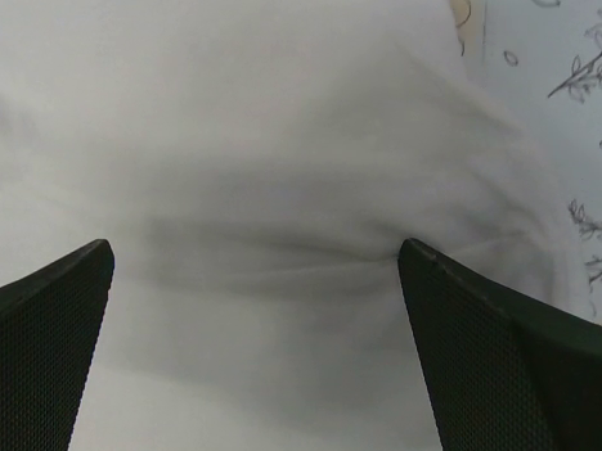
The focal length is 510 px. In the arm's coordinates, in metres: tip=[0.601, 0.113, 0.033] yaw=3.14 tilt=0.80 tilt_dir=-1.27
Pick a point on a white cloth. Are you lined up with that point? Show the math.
White cloth: at (206, 61)
Where the gripper would land, going straight down: (269, 240)
Offset right in the image ~ -0.022 m
Offset up in the image ~ 0.057 m
Image right, in the arm's axes = (cos(yaw), sin(yaw)) = (cos(3.14), sin(3.14)) = (-1.000, 0.002)
Image up, in the arm's axes = (-sin(yaw), cos(yaw)) = (-0.002, -1.000)
Move = offset right * image right + offset up * image up = -0.022 * (-1.000, 0.002) + 0.057 * (-0.002, -1.000) = (0.022, -0.057) m
New position = tip + move = (0.601, 0.113) + (0.022, -0.057) = (0.623, 0.056) m
Distance to move = sqrt(0.022**2 + (-0.057)**2) = 0.061 m
Lined up (within 0.02 m)? 0.061 >= 0.02, so no
